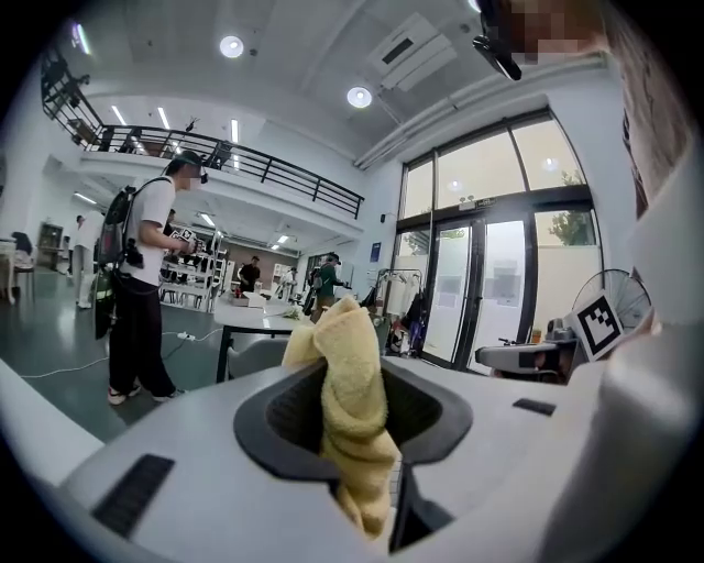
Query: What's the depth of the point at (374, 289) in this frame? Answer in feet. A rough figure will do. Answer in JSON.
Result: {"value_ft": 12}
Query: Estimate the camera's range to the point at (415, 148). Answer in feet. A rough figure will do. Answer in JSON.
Result: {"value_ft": 11}
Query: From the camera, how far is the point at (344, 174)? Answer in feet. A rough figure will do. Answer in JSON.
Result: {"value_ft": 15}
Query: between the point at (396, 327) and the point at (393, 286) which is further from camera
Answer in JSON.
Result: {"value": "point at (393, 286)"}
Query: closest to cam between the point at (452, 364) and the point at (282, 189)? Answer in JSON.
Result: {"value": "point at (452, 364)"}
Query: Say how far the point at (344, 174) is from the point at (374, 289). Answer in feet. A rough figure will do. Answer in JSON.
Result: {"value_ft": 12}
